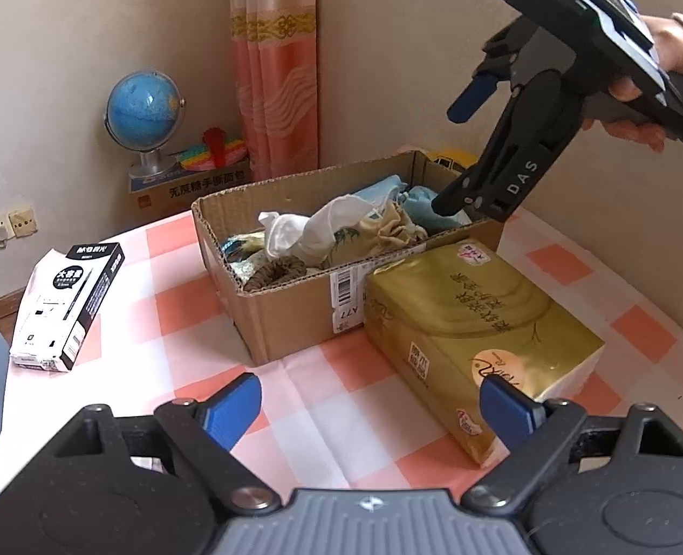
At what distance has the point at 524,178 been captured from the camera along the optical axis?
181mm

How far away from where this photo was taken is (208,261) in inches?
12.54

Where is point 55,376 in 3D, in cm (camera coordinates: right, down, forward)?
(-23.6, 7.9, 26.1)

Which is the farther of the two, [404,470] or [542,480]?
[404,470]

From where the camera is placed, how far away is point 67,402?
0.244 metres

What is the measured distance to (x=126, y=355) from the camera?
0.284 meters

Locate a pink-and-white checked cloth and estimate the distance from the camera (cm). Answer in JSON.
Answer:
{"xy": [321, 408], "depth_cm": 24.7}

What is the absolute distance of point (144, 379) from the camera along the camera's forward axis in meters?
0.266

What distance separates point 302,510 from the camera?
54 mm

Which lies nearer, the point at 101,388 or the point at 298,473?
the point at 298,473

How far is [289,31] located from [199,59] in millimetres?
435

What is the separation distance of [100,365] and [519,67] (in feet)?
1.199

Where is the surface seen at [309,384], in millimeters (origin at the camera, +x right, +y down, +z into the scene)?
(-22, 71, 261)

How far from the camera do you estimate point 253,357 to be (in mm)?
272

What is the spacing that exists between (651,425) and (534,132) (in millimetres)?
148

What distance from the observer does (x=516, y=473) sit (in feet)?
0.199

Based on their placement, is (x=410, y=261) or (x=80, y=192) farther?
(x=80, y=192)

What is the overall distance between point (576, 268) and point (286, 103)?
0.683 metres
